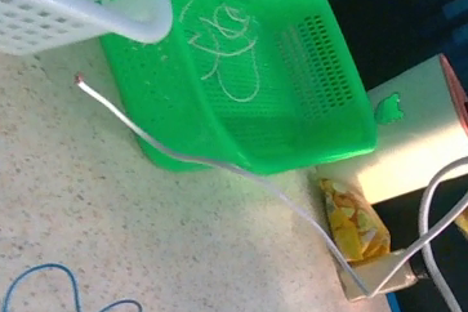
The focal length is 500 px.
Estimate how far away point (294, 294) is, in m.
0.531
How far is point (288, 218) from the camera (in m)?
0.578
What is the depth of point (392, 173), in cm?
66.7
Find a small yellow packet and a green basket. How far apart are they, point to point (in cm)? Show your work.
Small yellow packet: pixel (360, 231), depth ≈ 61.3 cm
Green basket: pixel (250, 85), depth ≈ 59.9 cm
Difference in the image plane ≈ 21.9 cm
Depth difference = 61.3 - 59.9 = 1.4 cm
Total distance = √(difference in the image plane² + depth difference²) = √(21.9² + 1.4²) = 21.9 cm
